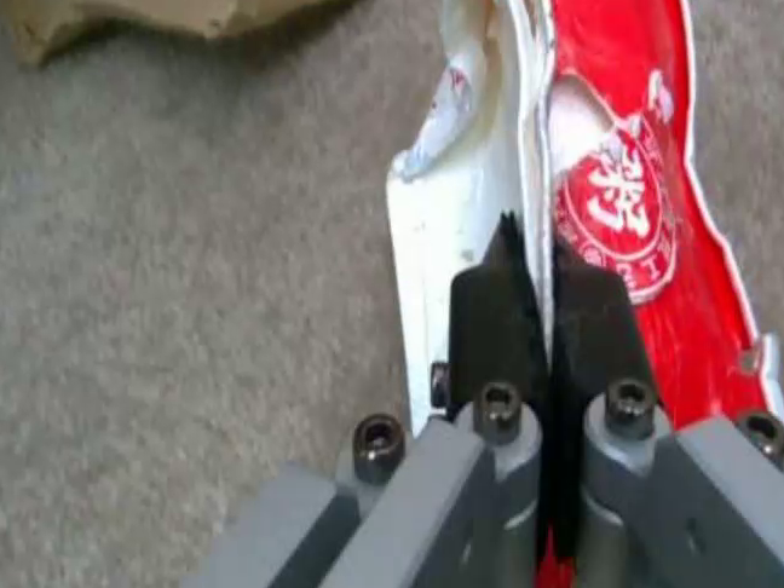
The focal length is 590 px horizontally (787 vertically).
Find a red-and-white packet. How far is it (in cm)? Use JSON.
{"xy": [513, 107], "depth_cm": 14.0}
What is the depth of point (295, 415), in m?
0.168
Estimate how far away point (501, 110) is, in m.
0.151
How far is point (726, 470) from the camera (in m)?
0.072
